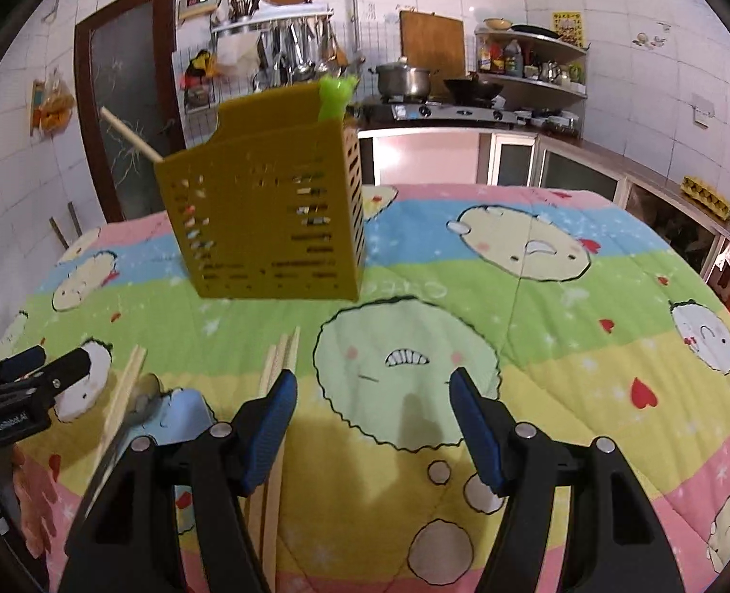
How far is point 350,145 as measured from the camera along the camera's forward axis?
180 millimetres

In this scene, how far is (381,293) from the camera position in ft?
0.737

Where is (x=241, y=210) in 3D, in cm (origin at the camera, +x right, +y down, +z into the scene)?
(-8.7, -6.0, 18.8)

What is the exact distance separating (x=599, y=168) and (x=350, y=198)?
1.353m

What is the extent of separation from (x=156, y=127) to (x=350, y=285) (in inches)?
63.43

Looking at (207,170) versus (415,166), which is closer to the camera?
(207,170)

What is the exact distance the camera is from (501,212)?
0.312m

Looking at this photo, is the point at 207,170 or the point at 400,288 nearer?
the point at 207,170

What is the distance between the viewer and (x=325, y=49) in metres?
1.070

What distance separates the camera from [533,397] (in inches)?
5.65

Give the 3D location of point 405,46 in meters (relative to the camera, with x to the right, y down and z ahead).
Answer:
(0.213, -1.385, 1.186)

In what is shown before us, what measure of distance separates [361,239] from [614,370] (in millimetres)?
217

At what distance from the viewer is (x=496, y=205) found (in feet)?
1.070

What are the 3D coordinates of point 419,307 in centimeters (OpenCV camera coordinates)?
(3.9, 0.8, 20.9)

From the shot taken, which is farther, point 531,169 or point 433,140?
point 531,169

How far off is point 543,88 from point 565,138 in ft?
2.005

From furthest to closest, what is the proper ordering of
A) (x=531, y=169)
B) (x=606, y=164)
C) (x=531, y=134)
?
(x=531, y=169), (x=531, y=134), (x=606, y=164)

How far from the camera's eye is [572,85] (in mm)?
1097

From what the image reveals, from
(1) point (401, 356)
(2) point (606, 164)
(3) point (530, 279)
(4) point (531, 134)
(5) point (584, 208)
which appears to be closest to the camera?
(1) point (401, 356)

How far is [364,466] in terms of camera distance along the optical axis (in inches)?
5.00

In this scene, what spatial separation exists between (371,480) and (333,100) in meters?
0.200

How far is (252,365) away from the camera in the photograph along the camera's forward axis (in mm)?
178

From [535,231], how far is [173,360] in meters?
0.362
